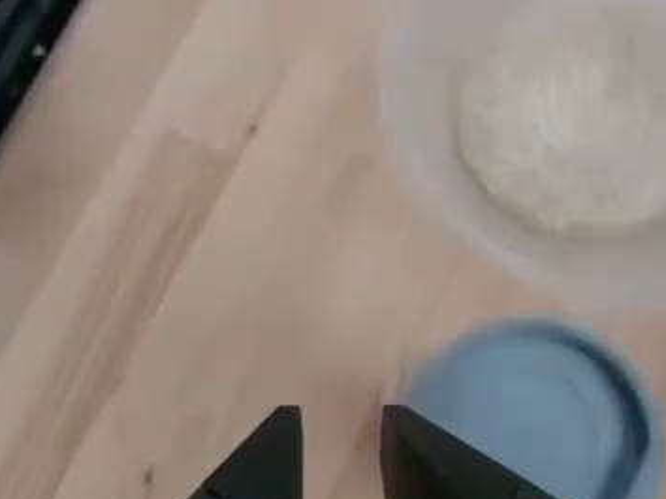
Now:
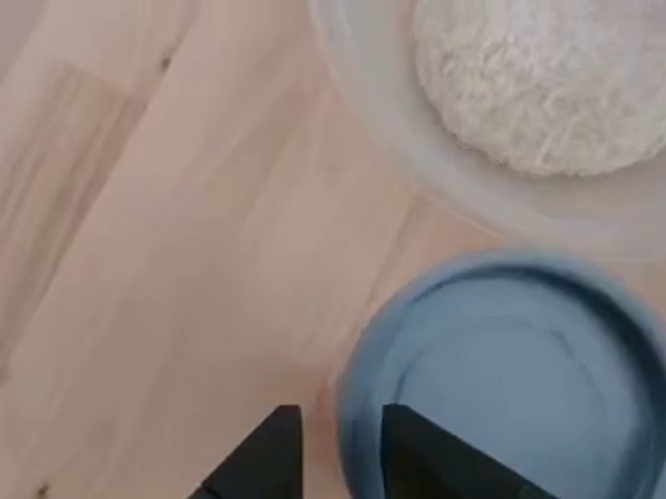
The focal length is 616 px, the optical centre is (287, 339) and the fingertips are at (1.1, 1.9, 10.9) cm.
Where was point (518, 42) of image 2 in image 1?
[545, 122]
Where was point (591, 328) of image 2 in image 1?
[593, 377]
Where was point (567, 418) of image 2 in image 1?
[568, 439]
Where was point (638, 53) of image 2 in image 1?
[645, 134]
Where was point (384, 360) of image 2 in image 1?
[434, 397]
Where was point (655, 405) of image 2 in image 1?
[635, 439]
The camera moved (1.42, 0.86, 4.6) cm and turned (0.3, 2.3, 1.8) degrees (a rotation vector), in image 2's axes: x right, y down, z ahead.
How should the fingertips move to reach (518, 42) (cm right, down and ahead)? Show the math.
In image 1: (545, 122)
Lens distortion: small
Corrected for the turn = (545, 122) rotated by (-0.3, -2.3, -1.8) degrees = (509, 121)
Shift in y = 121 - 42 = 79 px
Pixels from centre = 121 - 339 = -218 px
Depth = (focal length * move down - pixels from centre * move ahead) / shift = (616 * 0.86 - (-218) * 4.6) / 79 = (529.76 - (-1002.8)) / 79 = 1532.56 / 79 = 19.4 cm
Right of the camera = (x - centre x) * depth / focal length = (518 - 287) * 19.4 / 616 = 7.3 cm
Down from the camera = (y - centre y) * depth / focal length = (42 - 339) * 19.4 / 616 = -9.4 cm
Offset = (right, down, depth) - fingertips = (7.3, -9.4, 19.4) - (1.1, 1.9, 10.9) = (6.2, -11.3, 8.5) cm
Would closing now pinch that exact spot? no
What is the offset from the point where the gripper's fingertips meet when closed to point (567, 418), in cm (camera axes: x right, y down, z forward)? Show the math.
In image 1: (568, 439)
Lens distortion: small
Corrected for the turn = (568, 439) rotated by (-0.3, -2.3, -1.8) degrees = (542, 432)
Shift in x = 542 - 567 = -25 px
Pixels from centre = 542 - 287 = 255 px
Depth = (focal length * move right - pixels from centre * move ahead) / shift = (616 * 1.42 - 255 * 4.6) / (-25) = (874.72 - 1173) / (-25) = -298.28 / (-25) = 11.9 cm
Right of the camera = (x - centre x) * depth / focal length = (567 - 287) * 11.9 / 616 = 5.4 cm
Down from the camera = (y - centre y) * depth / focal length = (418 - 339) * 11.9 / 616 = 1.5 cm
Offset = (right, down, depth) - fingertips = (5.4, 1.5, 11.9) - (1.1, 1.9, 10.9) = (4.3, -0.4, 1.0) cm
Would closing now pinch that exact spot? maybe
